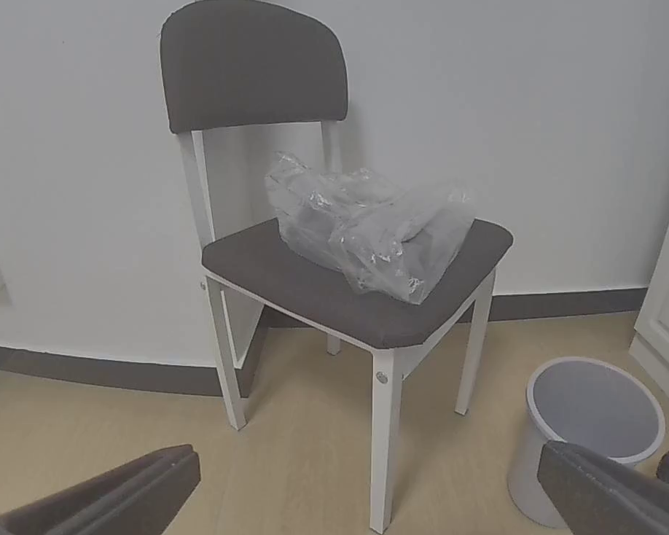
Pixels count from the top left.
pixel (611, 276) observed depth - 104.3 centimetres
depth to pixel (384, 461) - 46.4 centimetres
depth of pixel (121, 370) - 85.0 centimetres
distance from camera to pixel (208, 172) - 65.3 centimetres
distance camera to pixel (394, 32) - 77.2 centimetres
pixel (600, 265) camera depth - 102.6 centimetres
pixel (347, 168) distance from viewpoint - 91.8 centimetres
